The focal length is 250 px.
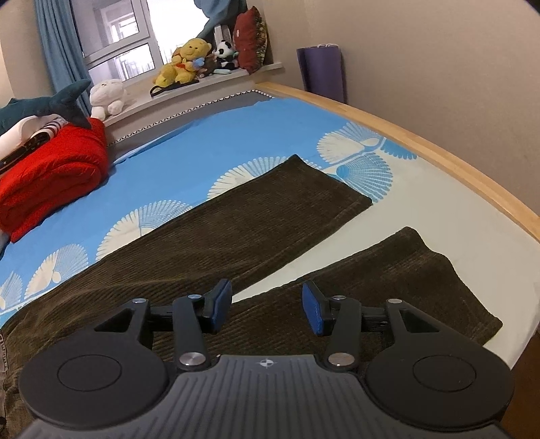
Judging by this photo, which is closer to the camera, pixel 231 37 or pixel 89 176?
pixel 89 176

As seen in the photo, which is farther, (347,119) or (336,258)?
(347,119)

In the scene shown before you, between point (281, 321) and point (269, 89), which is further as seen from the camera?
point (269, 89)

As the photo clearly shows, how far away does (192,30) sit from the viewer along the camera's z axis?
4.984ft

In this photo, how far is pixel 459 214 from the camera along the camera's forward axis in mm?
380

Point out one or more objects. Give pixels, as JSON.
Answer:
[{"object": "red blanket", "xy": [51, 176]}]

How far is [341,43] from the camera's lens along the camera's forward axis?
3.208ft

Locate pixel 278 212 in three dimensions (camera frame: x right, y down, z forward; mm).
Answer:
(17, -26, 481)

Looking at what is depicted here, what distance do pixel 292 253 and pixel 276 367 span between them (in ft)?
1.15

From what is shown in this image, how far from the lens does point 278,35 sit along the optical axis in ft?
3.59

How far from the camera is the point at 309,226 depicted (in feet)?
1.44

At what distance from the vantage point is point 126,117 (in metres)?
1.08

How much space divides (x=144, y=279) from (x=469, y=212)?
0.63m

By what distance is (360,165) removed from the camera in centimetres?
54.7

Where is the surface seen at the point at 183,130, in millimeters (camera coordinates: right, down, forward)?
(-368, -406, 975)

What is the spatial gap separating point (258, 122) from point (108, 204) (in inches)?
22.95

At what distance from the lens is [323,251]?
1.302 feet

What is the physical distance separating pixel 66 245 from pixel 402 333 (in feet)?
2.61
